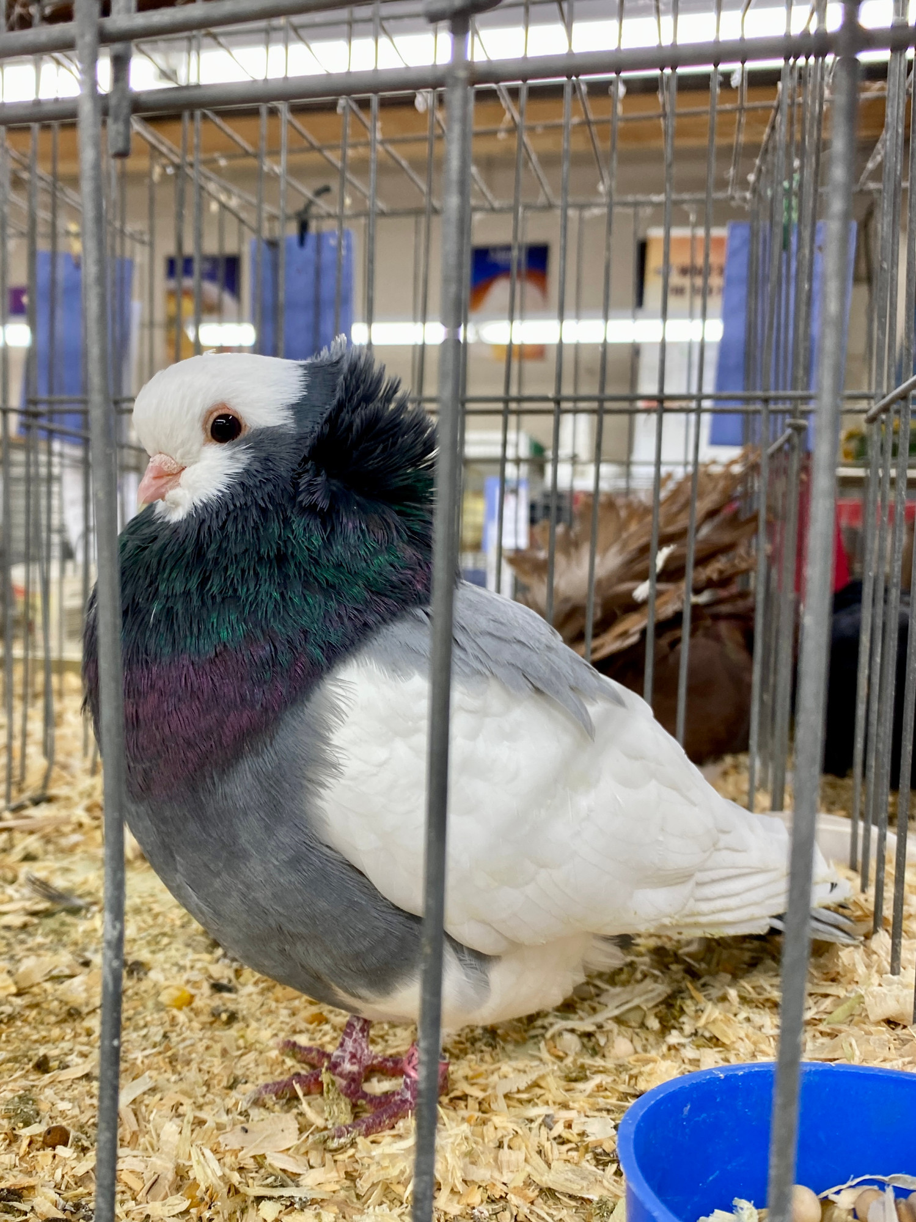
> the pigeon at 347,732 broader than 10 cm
Yes.
